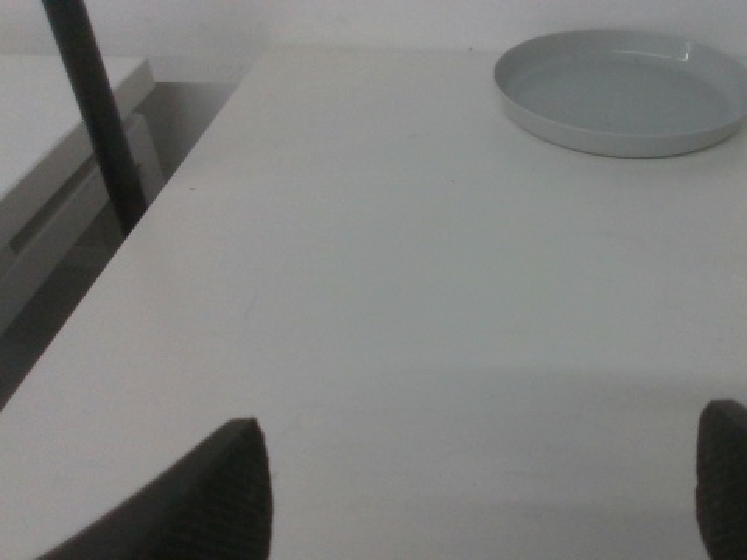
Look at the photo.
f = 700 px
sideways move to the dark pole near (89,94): 20.1 cm to the left
